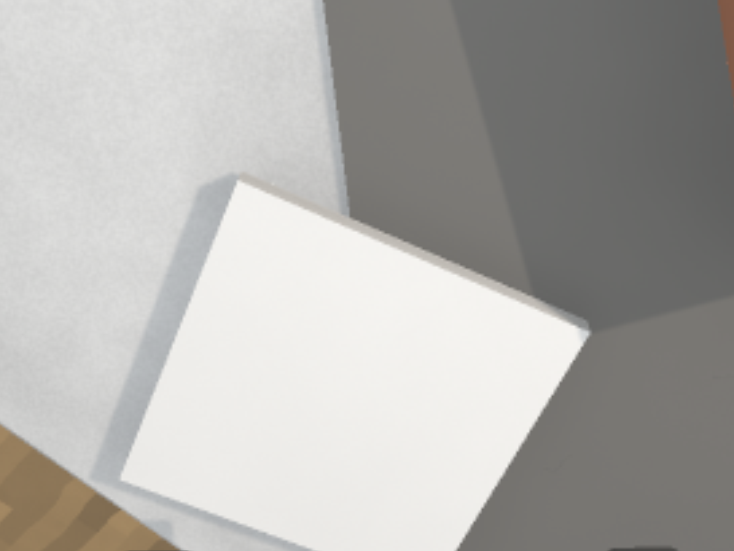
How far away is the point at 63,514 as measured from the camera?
1.141m

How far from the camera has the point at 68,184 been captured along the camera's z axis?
7.65 inches

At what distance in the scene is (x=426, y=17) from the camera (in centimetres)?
17.9

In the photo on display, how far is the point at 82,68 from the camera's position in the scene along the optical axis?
0.611 ft

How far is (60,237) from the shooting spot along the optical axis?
198 millimetres

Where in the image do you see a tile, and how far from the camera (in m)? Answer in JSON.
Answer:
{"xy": [345, 388], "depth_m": 0.202}

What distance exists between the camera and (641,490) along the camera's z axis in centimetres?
21.4

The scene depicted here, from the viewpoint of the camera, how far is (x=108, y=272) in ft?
0.659
